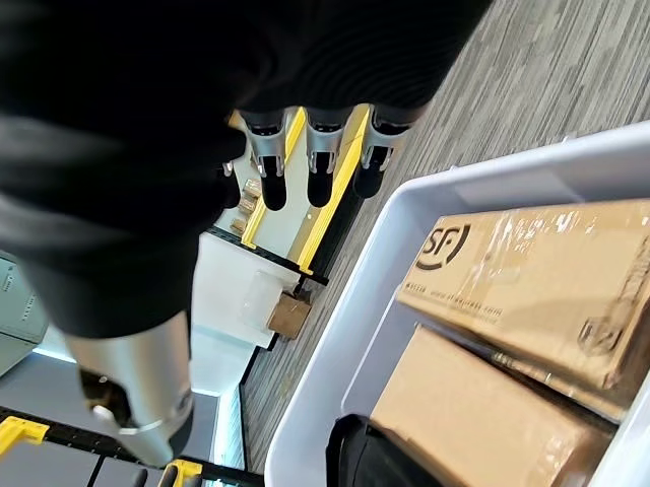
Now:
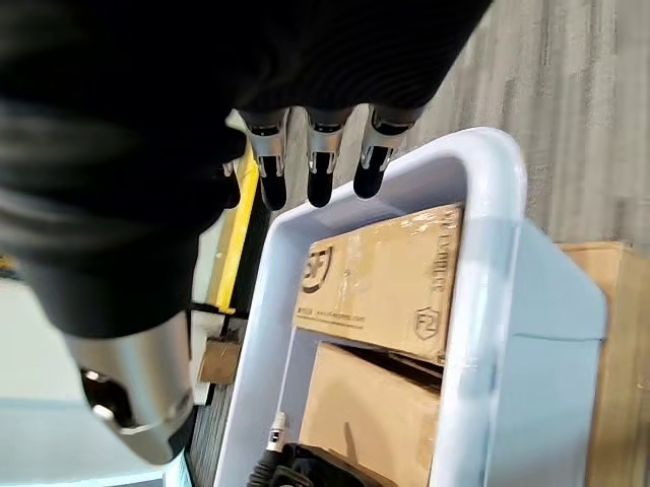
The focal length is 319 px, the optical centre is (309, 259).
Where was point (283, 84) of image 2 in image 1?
on the gripper
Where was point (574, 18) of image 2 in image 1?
out of view
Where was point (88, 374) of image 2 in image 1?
on the gripper
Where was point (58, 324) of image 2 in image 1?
on the gripper
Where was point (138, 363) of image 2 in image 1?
on the gripper
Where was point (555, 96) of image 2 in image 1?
out of view
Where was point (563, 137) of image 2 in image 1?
out of view
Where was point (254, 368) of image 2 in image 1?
[339, 334]
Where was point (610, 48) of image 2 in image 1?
out of view
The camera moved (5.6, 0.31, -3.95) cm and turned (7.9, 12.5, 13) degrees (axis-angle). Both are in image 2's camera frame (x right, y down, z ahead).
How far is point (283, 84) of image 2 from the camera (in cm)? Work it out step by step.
Same point in image 1: it moves with the camera, so can't triangulate
Estimated depth: about 6.9 cm
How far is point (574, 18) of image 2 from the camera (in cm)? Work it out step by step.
Same point in image 1: out of view, so can't triangulate
Estimated depth: about 62.1 cm
